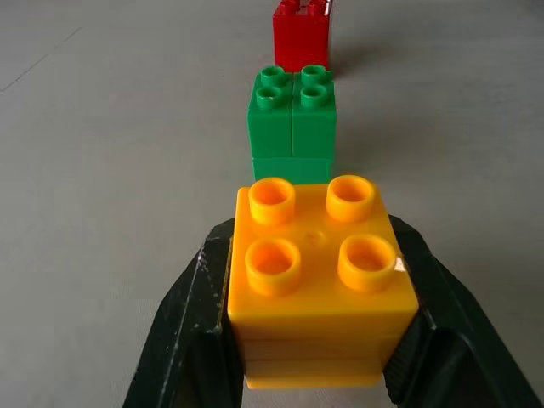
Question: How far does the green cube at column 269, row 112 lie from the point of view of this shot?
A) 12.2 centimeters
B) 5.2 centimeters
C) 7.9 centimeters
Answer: A

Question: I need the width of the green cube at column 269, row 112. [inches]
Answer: 0.6 inches

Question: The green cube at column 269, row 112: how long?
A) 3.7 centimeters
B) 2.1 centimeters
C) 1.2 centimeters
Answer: A

